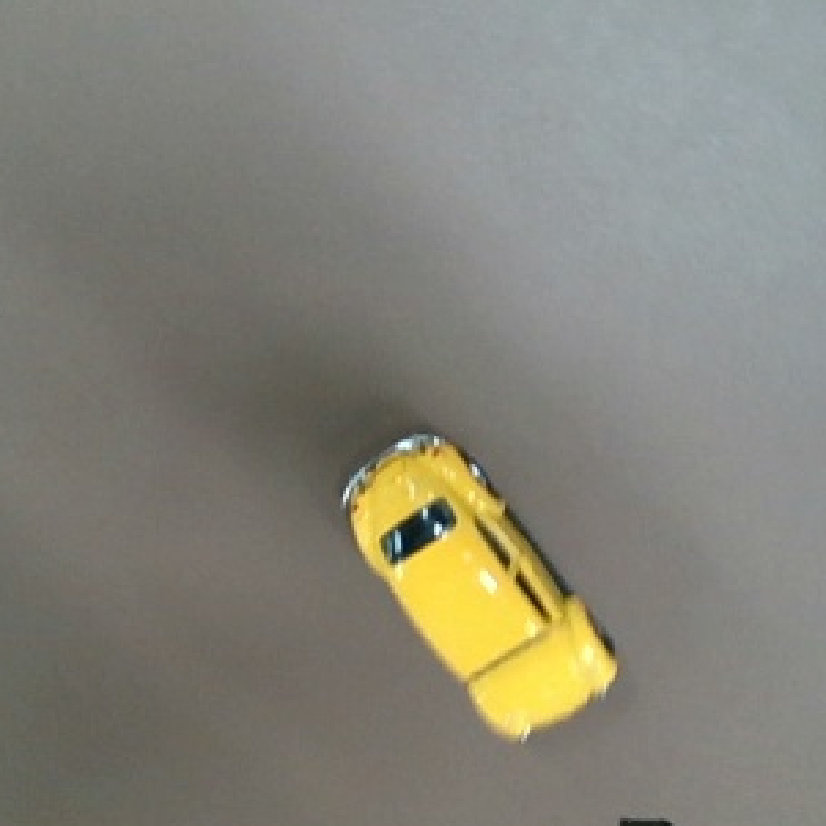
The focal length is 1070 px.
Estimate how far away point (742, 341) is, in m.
0.33
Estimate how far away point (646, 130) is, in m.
0.32
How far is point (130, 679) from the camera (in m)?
0.39
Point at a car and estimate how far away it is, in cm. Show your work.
Pixel: (481, 591)
Edges: (381, 456), (572, 714)
Span in the image = √((572 - 381)² + (714 - 456)²) = 321 px
Actual span ≈ 10.6 cm
Depth = focal length × actual span / span in the image = 1070 × 10.6 / 321 = 35.3 cm
